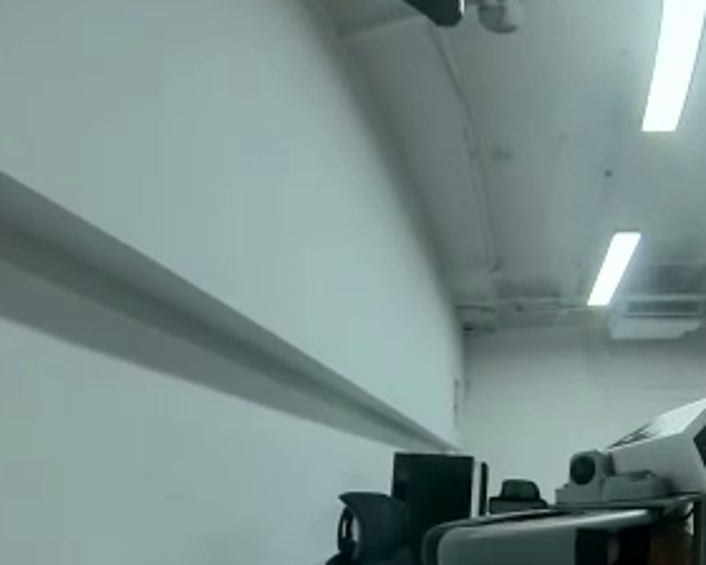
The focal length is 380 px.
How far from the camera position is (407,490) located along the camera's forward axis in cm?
145.8

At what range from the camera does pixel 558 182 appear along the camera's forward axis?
120.51 inches

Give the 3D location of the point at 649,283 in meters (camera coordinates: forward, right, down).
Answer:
(3.873, 3.385, -0.142)

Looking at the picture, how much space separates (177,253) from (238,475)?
0.654 meters

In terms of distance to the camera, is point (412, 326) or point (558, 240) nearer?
point (412, 326)

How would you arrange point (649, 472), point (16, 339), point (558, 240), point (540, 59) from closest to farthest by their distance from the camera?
point (649, 472)
point (16, 339)
point (540, 59)
point (558, 240)

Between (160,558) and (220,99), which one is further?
(220,99)

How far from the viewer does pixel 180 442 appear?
805mm

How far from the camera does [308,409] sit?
1.403m

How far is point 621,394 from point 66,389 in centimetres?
516.2

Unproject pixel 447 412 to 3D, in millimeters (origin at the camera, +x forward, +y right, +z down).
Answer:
(3412, 913, 1201)

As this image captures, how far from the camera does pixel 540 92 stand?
7.858 ft

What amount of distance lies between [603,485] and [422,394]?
2.444 m

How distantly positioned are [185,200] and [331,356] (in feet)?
2.438

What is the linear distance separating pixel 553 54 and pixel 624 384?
12.318 feet

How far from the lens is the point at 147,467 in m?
0.697

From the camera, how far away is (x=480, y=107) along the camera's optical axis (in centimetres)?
256.9

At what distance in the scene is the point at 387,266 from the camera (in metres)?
2.116

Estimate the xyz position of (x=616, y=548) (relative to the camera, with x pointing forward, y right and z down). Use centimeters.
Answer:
(11.5, 11.2, 10.2)

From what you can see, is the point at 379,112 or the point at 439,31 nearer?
the point at 439,31

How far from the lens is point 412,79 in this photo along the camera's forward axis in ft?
7.757

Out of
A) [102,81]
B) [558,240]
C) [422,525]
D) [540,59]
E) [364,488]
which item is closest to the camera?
[102,81]

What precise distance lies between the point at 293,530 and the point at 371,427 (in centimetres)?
90.0
